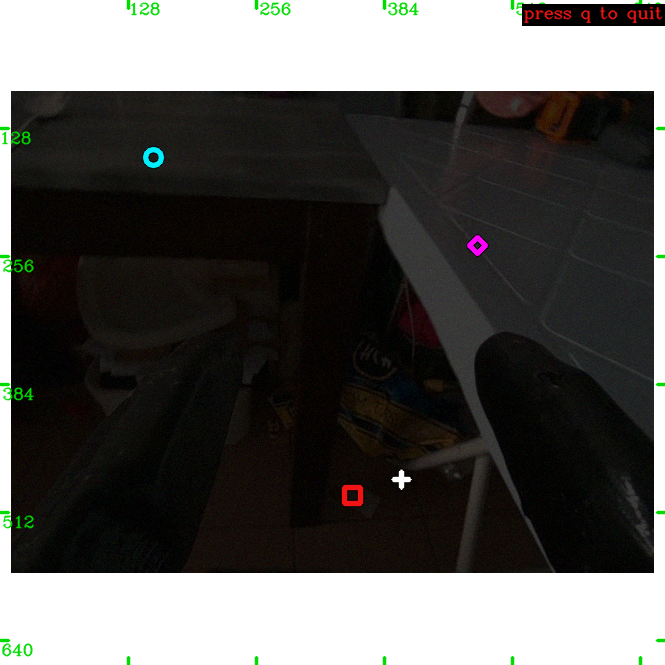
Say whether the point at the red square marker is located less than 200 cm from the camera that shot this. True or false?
true
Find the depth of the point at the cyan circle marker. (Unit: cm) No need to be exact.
It's about 34 cm away.
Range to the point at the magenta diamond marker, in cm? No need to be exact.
It's roughly 27 cm from the lens.
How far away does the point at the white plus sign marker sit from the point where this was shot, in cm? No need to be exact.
Around 91 cm.
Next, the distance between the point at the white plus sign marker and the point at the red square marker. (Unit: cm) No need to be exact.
About 12 cm apart.
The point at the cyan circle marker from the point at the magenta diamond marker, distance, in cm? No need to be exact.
About 28 cm apart.
